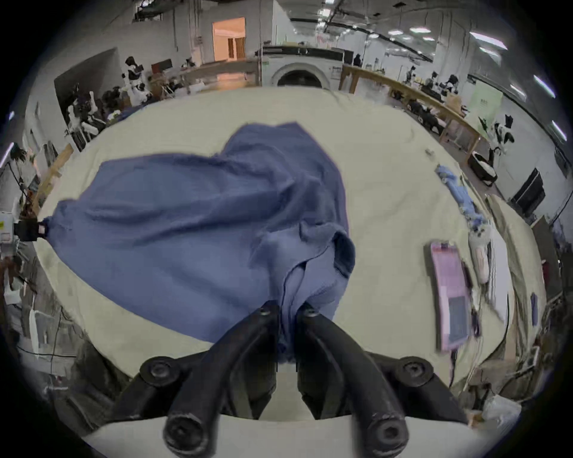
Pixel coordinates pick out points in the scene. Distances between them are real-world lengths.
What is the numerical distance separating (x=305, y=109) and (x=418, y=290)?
0.541 metres

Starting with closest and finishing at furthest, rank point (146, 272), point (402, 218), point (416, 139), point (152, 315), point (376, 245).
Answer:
1. point (152, 315)
2. point (146, 272)
3. point (376, 245)
4. point (402, 218)
5. point (416, 139)

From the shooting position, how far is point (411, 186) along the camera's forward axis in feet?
0.885

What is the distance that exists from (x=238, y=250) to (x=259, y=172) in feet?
0.357

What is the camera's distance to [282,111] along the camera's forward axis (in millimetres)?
424

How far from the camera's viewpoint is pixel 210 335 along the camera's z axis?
0.128 meters

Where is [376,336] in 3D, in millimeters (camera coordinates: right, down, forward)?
(94, 112, 138)

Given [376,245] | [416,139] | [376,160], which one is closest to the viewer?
[376,245]

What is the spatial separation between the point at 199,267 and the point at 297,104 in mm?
567

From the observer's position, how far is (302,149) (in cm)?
26.9

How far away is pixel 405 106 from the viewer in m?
3.287

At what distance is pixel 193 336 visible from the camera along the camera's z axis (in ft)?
0.420

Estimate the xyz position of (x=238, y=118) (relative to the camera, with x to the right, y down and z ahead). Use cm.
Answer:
(-12.9, -30.1, 38.7)

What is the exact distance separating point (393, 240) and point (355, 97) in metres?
0.788

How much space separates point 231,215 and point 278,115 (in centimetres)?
37.2

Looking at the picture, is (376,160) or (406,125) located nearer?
(376,160)

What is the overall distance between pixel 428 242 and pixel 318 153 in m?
0.234

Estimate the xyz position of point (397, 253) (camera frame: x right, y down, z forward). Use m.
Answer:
(0.146, 0.033, 0.191)

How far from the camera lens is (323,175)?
0.777ft

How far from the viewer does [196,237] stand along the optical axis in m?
0.174

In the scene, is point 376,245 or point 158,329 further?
point 376,245

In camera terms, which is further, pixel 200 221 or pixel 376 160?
pixel 376 160

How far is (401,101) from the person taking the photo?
3506 mm
